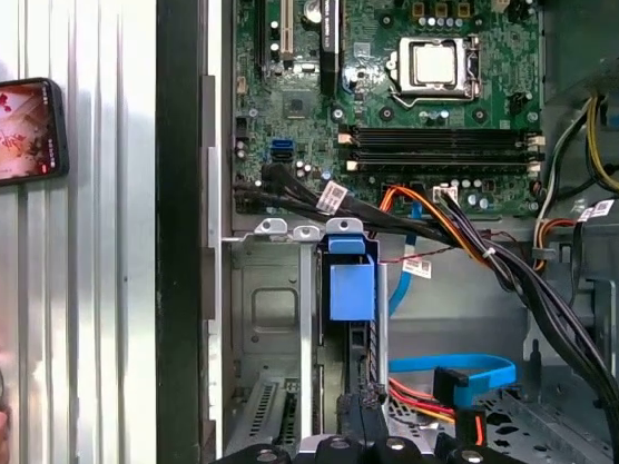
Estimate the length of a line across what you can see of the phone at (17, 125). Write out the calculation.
Physical size ≈ 8.0 cm
Opposite edges: (12, 80), (24, 182)
Size in the image = √((24 − 12)² + (182 − 80)²) = 103 px
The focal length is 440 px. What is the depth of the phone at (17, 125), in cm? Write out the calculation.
Distance from the camera = focal length × physical size ÷ size in the image = 440 × 8.0 ÷ 103 = 34.2 cm
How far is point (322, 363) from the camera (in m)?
0.211
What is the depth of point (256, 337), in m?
0.356
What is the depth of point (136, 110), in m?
0.358
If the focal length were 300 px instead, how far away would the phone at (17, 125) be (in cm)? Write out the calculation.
Distance from the camera = focal length × physical size ÷ size in the image = 300 × 8.0 ÷ 103 = 23.3 cm
